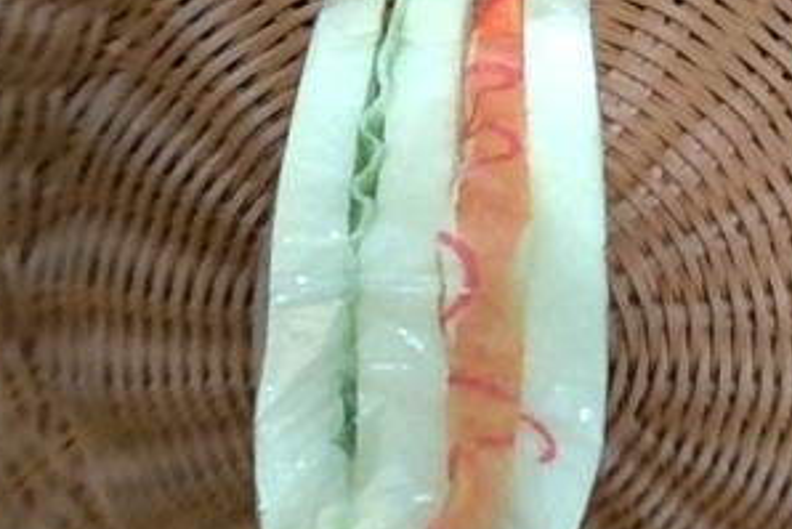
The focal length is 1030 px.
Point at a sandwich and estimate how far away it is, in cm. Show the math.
Pixel: (431, 423)
Edge pixels: (256, 431), (604, 431)
Apparent span = 604 - 256 = 348 px
Actual span ≈ 4.7 cm
Distance = focal length * actual span / apparent span = 1030 * 4.7 / 348 = 13.9 cm
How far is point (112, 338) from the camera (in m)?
0.25
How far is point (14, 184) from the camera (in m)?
0.24
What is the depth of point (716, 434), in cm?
24.9
